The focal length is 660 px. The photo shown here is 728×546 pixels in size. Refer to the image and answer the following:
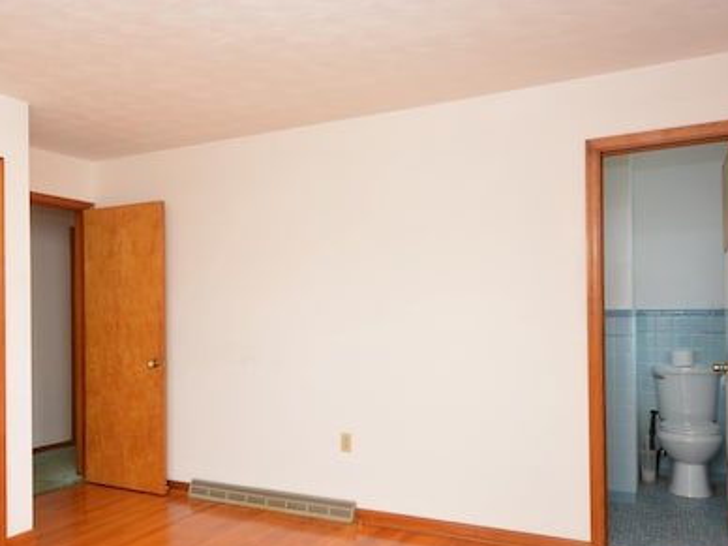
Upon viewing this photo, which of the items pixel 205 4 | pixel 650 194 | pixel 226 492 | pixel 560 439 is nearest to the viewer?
pixel 205 4

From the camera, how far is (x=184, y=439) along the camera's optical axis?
4422 mm

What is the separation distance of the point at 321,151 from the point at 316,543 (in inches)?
90.5

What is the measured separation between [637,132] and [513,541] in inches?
84.7

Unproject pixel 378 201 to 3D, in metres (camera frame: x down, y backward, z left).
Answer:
(-0.41, -3.94, -0.07)

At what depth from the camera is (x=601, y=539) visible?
3376mm

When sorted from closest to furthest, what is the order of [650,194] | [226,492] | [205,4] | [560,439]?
[205,4] → [560,439] → [226,492] → [650,194]

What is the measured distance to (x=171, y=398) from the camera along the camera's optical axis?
14.7 feet

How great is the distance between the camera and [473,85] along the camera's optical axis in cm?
356

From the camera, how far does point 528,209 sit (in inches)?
143

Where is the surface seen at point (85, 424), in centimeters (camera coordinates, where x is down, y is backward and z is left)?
(114, -465, 210)

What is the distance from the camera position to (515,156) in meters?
3.67

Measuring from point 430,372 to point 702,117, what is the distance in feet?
5.87

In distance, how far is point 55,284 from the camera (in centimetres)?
592

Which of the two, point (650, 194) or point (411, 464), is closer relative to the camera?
point (411, 464)

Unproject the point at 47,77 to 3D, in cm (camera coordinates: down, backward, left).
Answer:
(-96, -308, 154)

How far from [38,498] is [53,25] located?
316cm

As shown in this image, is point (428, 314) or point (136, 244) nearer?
point (428, 314)

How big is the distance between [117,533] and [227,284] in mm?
1716

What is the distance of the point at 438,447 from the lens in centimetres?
372

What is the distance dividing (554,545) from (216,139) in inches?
124

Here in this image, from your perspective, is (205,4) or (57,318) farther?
(57,318)

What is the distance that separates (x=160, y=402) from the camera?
4.35 meters
